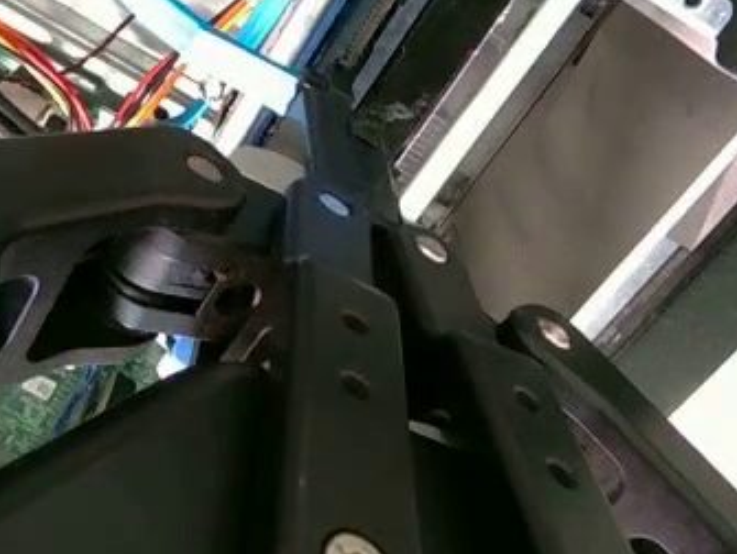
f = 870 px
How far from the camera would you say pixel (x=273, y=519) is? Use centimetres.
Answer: 6.8 centimetres
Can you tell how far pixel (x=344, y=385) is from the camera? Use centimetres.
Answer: 8.5 centimetres
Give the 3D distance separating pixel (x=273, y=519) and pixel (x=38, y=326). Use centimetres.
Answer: 4.5 centimetres
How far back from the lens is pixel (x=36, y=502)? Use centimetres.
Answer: 6.5 centimetres
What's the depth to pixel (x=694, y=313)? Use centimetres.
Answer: 17.4 centimetres
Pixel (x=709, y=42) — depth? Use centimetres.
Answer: 16.6 centimetres
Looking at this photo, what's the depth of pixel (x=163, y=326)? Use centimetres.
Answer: 11.3 centimetres
